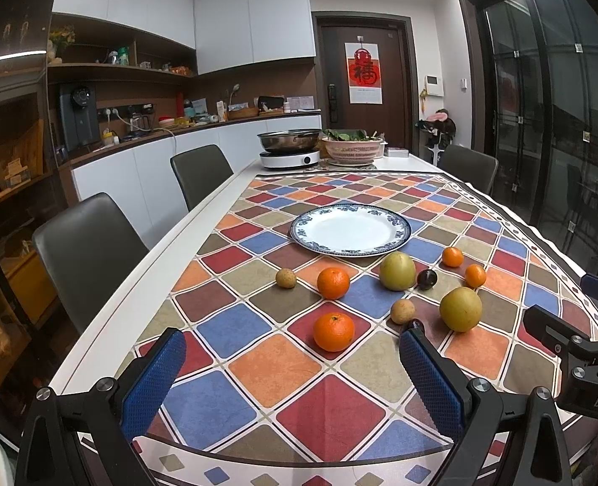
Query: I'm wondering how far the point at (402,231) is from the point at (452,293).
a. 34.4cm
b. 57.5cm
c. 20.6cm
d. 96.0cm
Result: c
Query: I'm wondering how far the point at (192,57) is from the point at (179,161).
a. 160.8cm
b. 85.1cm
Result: a
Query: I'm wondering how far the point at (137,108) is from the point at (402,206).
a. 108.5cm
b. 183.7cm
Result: b
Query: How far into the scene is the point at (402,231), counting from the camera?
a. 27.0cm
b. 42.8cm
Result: b
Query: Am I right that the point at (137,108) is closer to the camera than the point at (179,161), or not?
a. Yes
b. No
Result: b
